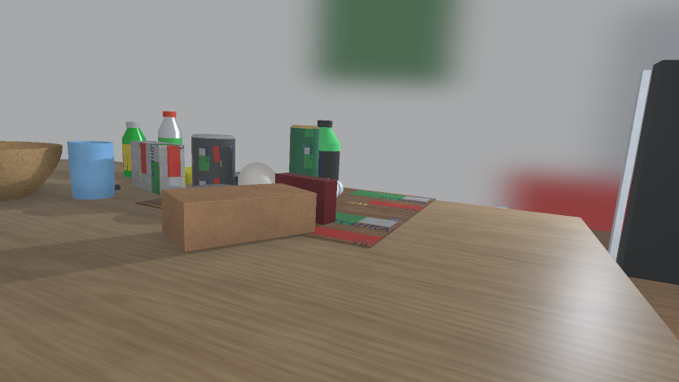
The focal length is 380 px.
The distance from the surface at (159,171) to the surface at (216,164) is 11.4 cm.
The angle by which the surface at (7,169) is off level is 66 deg.
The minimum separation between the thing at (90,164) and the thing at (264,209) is 25.2 cm.
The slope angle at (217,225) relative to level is 90 deg.
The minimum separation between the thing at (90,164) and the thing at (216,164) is 12.7 cm.
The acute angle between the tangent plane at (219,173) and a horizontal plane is 90 deg.
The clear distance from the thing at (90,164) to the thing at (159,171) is 5.8 cm.
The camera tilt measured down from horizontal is 9 deg.
